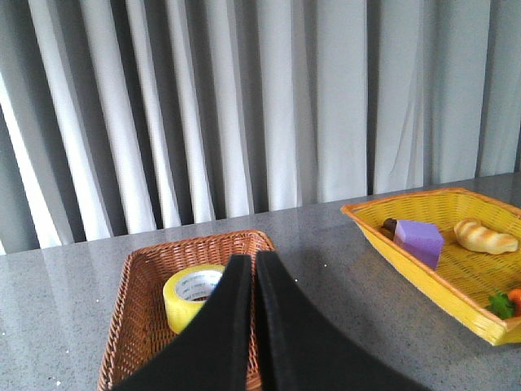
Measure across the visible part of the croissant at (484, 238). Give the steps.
Real size ~ 4.3 cm
Edge pixels: (479, 252), (489, 229)
Size in pixels = sqrt((489 - 479)**2 + (252 - 229)**2) = 25 px
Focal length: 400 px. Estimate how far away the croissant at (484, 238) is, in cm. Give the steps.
Depth = focal length * real size / size in pixels = 400 * 4.3 / 25 = 68.8 cm
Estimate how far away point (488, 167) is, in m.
1.016
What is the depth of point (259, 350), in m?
0.095
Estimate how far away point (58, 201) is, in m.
0.843
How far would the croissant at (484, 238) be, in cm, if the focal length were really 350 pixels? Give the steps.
Depth = focal length * real size / size in pixels = 350 * 4.3 / 25 = 60.2 cm
